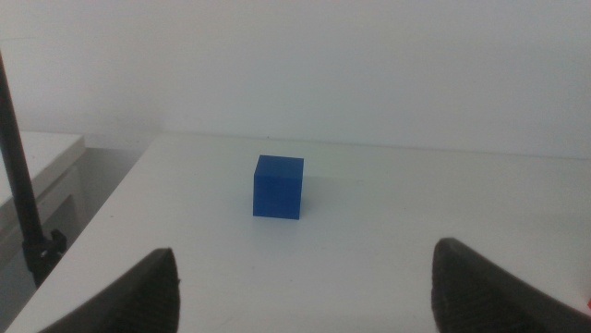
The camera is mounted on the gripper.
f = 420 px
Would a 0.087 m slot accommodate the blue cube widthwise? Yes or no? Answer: yes
